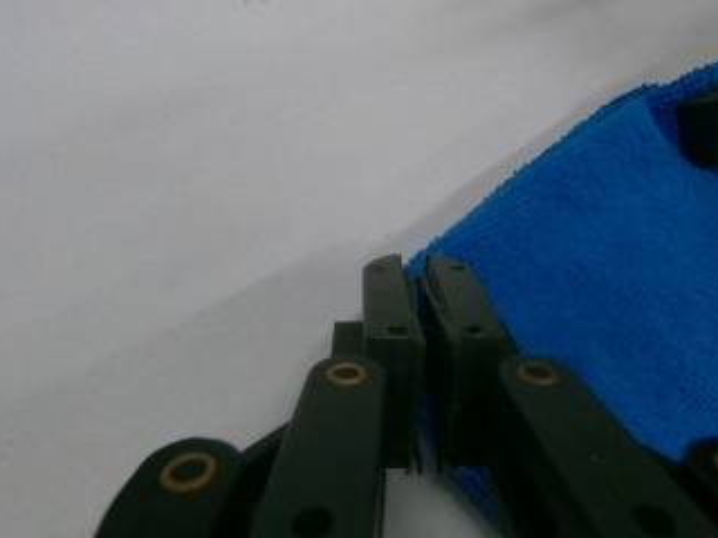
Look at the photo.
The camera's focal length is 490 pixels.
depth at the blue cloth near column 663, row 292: 0.115 m
